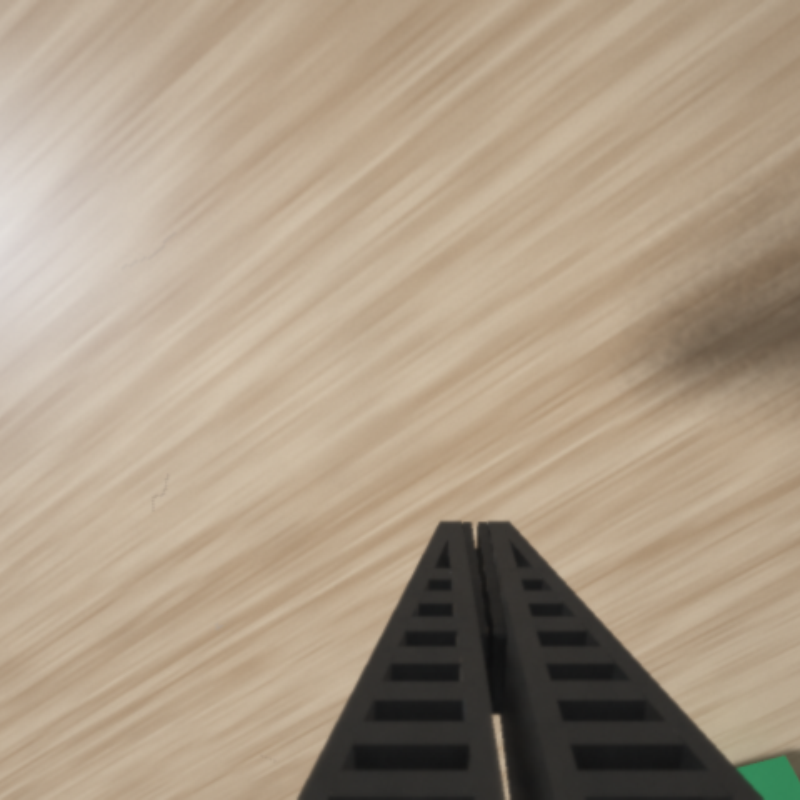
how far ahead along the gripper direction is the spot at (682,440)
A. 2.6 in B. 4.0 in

A

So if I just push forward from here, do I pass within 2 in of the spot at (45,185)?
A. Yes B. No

B

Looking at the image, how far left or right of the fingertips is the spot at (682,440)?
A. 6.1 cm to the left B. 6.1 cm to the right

B

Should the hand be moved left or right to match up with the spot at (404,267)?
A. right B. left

B

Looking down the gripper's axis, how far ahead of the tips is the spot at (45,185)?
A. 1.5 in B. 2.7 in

B

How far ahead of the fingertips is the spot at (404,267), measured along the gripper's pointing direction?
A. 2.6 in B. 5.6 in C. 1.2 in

A

